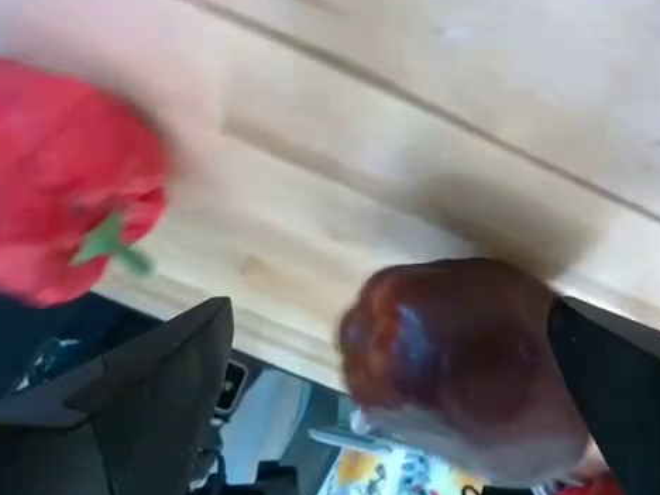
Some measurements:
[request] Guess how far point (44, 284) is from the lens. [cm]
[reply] 14 cm or so.
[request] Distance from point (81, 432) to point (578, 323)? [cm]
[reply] I get 9 cm.
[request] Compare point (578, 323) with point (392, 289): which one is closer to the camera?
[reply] Point (578, 323), I think.
